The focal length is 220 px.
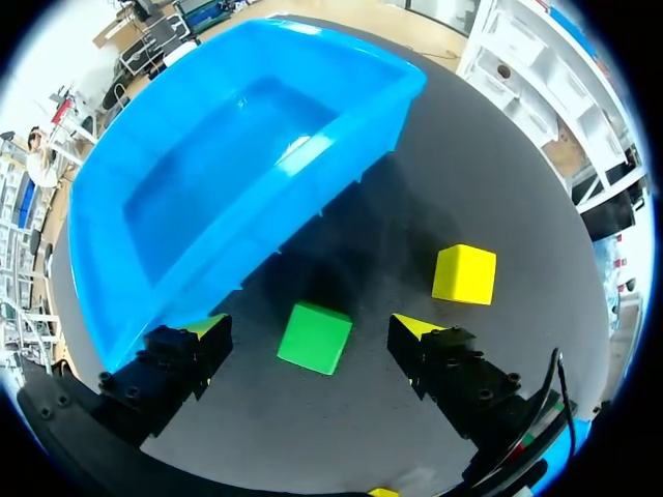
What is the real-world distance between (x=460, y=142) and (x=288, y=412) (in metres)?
0.24

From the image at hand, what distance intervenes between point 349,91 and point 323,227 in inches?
3.63

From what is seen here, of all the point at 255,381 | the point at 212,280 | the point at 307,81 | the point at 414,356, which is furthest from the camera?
the point at 307,81

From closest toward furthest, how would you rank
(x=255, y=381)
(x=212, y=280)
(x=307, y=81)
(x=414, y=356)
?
(x=414, y=356), (x=212, y=280), (x=255, y=381), (x=307, y=81)

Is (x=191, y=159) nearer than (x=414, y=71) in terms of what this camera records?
No

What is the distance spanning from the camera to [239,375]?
0.388 ft

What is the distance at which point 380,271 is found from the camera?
12.5 centimetres

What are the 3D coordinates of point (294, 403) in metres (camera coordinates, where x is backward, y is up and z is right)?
(-0.112, -0.103, -0.015)

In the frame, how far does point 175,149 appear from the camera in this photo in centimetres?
16.1

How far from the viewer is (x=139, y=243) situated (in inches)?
5.72

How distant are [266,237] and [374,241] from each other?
6.3 cm

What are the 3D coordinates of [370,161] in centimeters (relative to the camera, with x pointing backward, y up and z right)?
(-12.9, 5.1, 3.2)

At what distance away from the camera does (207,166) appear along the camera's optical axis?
0.499 ft

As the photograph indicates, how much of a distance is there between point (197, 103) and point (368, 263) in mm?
200

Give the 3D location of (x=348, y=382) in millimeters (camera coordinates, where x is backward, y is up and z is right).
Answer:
(-113, -85, 18)

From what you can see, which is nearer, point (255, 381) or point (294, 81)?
point (255, 381)

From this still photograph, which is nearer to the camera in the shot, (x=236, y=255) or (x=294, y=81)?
(x=236, y=255)

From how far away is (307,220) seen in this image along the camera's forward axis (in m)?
0.13

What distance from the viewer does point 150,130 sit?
13.1 cm

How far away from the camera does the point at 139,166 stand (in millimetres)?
145

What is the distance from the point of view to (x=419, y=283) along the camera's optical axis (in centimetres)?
12.1

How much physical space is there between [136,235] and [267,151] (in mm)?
141

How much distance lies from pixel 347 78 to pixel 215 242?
121mm
